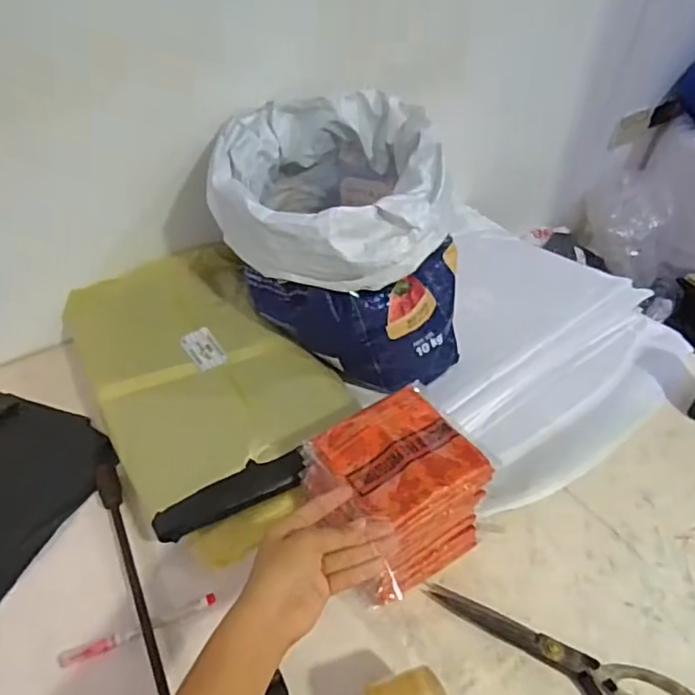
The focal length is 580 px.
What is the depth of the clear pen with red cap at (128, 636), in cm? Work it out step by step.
Endpoints: (57, 663), (216, 600)
Physical size ≈ 16.1 cm
Size in pixels = √((216 − 57)² + (663 − 600)²) = 171 px
Distance = focal length × physical size / size in pixels = 580 × 16.1 / 171 = 54.6 cm
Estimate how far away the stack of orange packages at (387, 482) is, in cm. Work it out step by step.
Endpoints: (357, 412), (451, 562)
Physical size ≈ 17.9 cm
Size in pixels = √((451 − 357)² + (562 − 412)²) = 177 px
Distance = focal length × physical size / size in pixels = 580 × 17.9 / 177 = 58.7 cm
